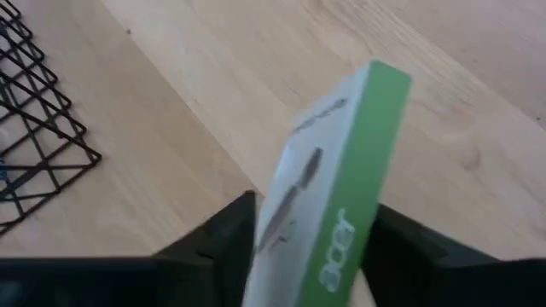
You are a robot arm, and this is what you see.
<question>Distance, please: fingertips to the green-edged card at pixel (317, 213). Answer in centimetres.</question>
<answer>approx. 3.3 centimetres</answer>
